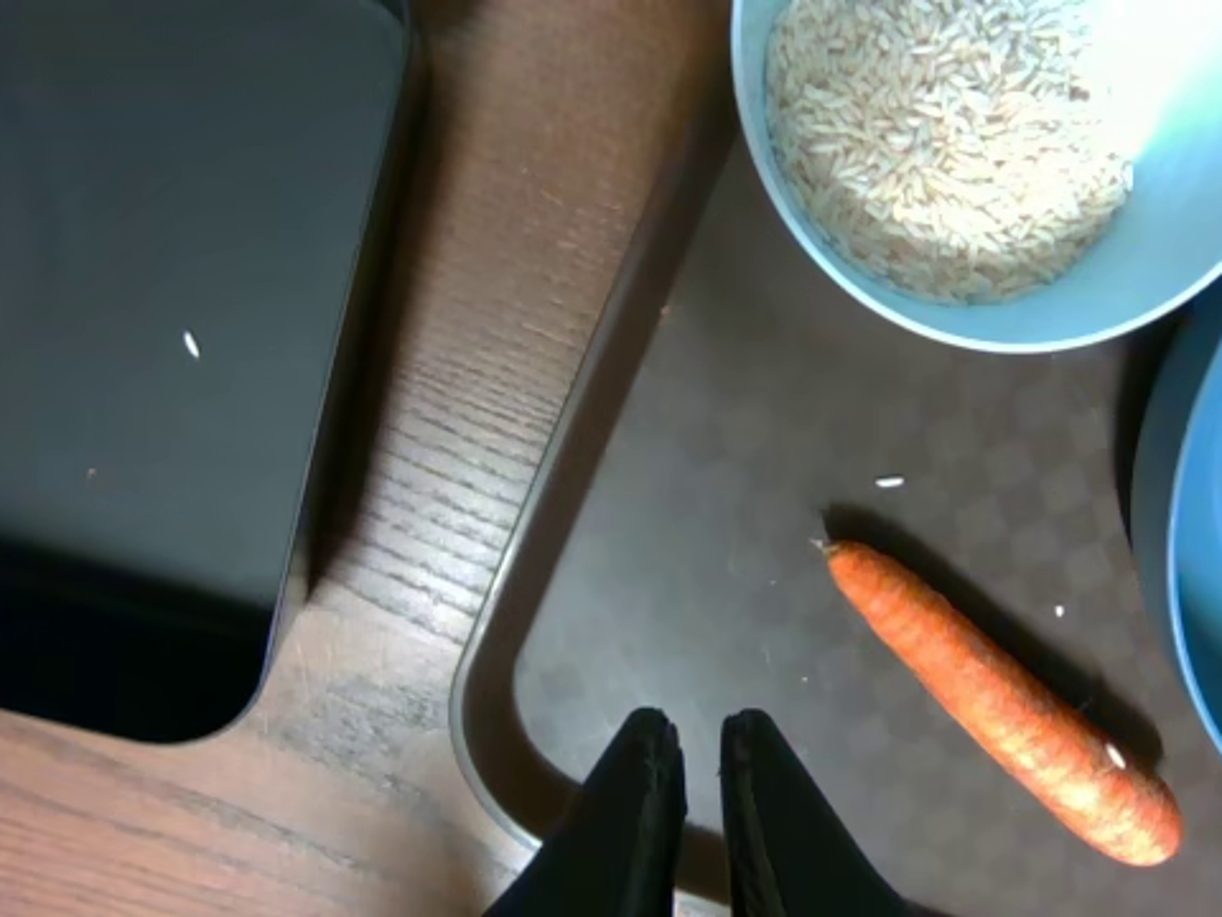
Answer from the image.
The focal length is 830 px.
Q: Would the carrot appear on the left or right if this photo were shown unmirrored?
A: right
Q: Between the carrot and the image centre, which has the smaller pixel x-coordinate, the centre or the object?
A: the centre
